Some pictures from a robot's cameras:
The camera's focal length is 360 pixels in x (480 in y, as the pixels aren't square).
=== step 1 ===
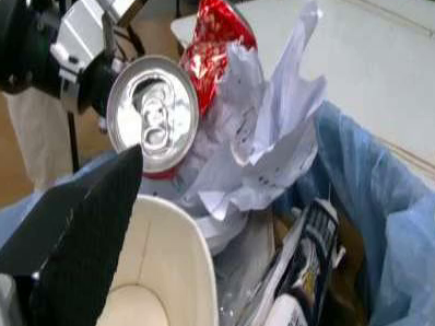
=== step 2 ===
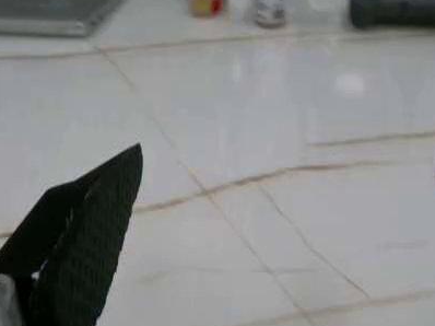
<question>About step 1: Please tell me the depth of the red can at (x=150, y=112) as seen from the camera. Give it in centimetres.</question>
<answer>Its depth is about 22.5 cm.</answer>
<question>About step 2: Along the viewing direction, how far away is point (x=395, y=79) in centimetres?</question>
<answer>Maybe 43.5 cm.</answer>
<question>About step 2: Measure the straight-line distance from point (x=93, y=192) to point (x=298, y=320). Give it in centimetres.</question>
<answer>Straight line: 18.9 cm.</answer>
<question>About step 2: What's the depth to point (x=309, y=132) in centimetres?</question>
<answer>About 37.7 cm from the camera.</answer>
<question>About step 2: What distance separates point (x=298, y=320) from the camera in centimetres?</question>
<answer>It's about 24.2 cm away.</answer>
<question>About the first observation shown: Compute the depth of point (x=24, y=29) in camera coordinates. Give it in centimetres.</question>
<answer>About 27.2 cm from the camera.</answer>
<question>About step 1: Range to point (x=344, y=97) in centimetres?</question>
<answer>52.1 cm, roughly.</answer>
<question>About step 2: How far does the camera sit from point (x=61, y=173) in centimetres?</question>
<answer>It's about 36.7 cm away.</answer>
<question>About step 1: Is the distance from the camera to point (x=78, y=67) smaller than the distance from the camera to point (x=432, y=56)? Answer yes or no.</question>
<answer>yes</answer>
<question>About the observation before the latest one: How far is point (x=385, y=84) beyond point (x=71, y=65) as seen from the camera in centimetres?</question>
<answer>That's about 27.2 cm.</answer>
